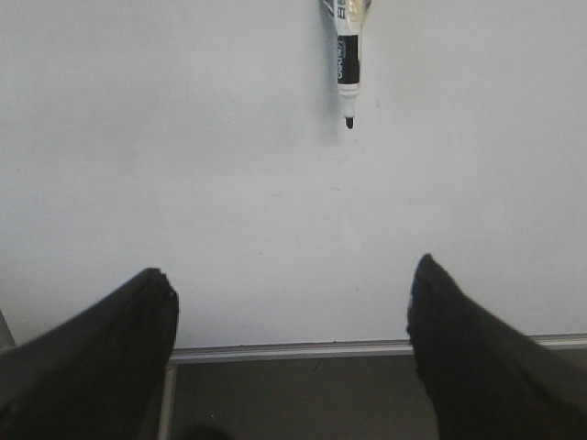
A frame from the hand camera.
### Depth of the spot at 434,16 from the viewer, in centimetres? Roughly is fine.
The depth is 29 centimetres.

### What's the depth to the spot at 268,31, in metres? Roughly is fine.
Looks like 0.29 metres.

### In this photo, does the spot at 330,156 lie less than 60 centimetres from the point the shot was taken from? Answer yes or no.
yes

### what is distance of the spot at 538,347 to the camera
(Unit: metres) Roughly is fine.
About 0.08 metres from the camera.

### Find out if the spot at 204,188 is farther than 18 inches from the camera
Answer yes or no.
no

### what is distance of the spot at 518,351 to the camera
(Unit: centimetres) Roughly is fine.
The spot at 518,351 sits about 8 centimetres away.

